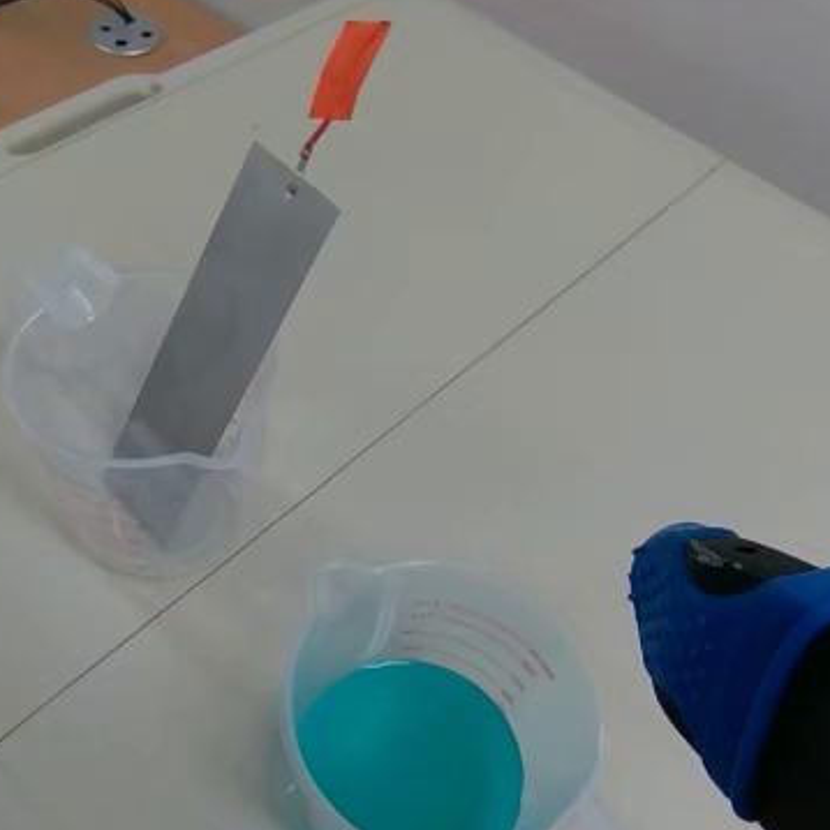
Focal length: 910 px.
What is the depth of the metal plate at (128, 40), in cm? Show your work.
Actual size ≈ 7.1 cm
Edge pixels: (91, 30), (159, 40)
Size in pixels = √((159 - 91)² + (40 - 30)²) = 69 px
Depth = focal length × actual size / size in pixels = 910 × 7.1 / 69 = 93.6 cm
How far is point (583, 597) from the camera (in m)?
0.380
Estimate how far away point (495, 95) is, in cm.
55.6
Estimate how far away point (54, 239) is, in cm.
45.4
